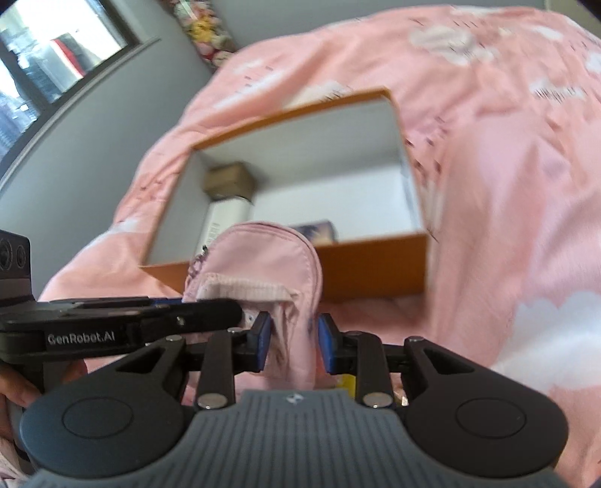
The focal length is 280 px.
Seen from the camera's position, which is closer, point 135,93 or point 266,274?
point 266,274

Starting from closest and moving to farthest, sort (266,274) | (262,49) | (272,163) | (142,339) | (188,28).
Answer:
(142,339) → (266,274) → (272,163) → (262,49) → (188,28)

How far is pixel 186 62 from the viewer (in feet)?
5.07

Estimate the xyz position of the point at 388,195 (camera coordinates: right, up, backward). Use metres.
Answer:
(0.119, 0.073, -0.342)

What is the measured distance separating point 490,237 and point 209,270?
0.22m

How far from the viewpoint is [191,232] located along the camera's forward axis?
14.17 inches

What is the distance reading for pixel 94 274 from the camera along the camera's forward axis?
34.2 cm

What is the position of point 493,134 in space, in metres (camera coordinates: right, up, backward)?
(0.211, 0.126, -0.228)

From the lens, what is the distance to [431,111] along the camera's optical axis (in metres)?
0.37

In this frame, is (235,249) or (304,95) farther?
(304,95)

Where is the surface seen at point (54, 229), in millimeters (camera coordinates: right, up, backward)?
(-1119, 109, -956)

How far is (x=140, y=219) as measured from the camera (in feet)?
1.45

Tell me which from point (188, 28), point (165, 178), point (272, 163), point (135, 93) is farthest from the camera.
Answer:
point (188, 28)

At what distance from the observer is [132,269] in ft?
1.20

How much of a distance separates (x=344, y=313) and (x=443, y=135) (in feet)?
0.94

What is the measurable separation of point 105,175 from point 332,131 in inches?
53.03

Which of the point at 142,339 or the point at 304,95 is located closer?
the point at 142,339

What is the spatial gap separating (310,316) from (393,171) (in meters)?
0.29

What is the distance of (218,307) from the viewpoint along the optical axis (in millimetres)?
143

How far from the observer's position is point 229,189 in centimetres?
40.1

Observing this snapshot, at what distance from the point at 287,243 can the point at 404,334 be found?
175 mm

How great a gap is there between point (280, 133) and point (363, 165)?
124 millimetres

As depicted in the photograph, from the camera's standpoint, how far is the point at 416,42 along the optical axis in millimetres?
428
